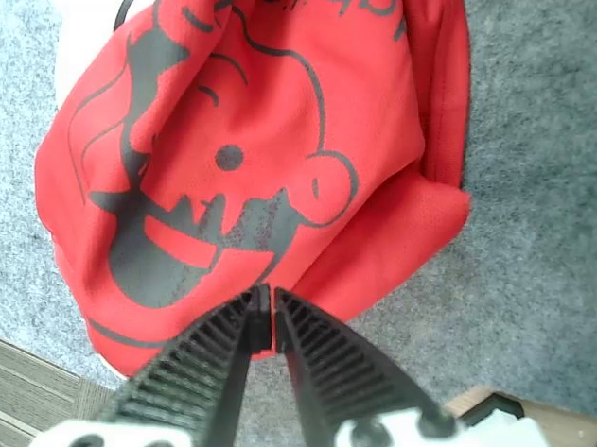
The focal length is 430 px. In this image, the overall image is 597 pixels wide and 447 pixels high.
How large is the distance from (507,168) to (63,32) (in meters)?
0.210

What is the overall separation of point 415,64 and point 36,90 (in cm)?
22.0

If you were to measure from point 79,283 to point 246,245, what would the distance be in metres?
0.063

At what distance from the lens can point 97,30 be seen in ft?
0.594

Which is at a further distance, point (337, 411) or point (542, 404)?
point (542, 404)

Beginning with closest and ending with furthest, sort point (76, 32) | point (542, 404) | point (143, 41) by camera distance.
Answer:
point (143, 41), point (76, 32), point (542, 404)

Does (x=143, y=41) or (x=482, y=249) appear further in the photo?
(x=482, y=249)

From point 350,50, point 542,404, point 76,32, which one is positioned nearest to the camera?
point 350,50

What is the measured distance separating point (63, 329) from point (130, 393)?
0.224 metres

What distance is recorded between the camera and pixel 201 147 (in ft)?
0.490

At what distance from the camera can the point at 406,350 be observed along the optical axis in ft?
0.723

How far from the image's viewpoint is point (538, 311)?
0.665ft

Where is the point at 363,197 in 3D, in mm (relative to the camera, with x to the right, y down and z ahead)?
(23, -9, 151)

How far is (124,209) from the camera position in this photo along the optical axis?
0.151 m

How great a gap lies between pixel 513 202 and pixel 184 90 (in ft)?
0.506

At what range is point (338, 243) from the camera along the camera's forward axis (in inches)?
6.54

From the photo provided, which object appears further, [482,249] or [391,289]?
[482,249]

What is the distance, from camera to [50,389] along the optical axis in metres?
1.115

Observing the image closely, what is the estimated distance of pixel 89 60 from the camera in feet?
0.598

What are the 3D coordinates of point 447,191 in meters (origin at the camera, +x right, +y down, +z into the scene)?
(0.057, -0.012, 0.165)

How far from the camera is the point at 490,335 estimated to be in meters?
0.208

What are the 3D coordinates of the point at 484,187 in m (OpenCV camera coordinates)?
(0.088, -0.017, 0.202)

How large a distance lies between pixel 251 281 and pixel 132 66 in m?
0.082
